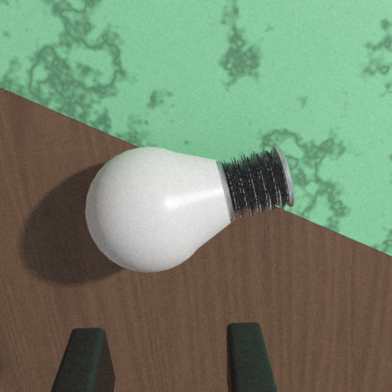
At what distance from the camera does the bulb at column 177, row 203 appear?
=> It's about 0.174 metres away.
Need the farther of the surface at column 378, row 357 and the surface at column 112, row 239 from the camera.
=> Probably the surface at column 378, row 357.
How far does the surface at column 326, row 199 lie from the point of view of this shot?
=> Its depth is about 0.225 metres.
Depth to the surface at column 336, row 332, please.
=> Looks like 0.255 metres.
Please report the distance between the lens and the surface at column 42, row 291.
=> I'd estimate 0.237 metres.
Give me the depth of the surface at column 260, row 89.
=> Maybe 0.205 metres.
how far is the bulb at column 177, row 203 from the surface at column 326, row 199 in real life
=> Around 0.085 metres, point to point.
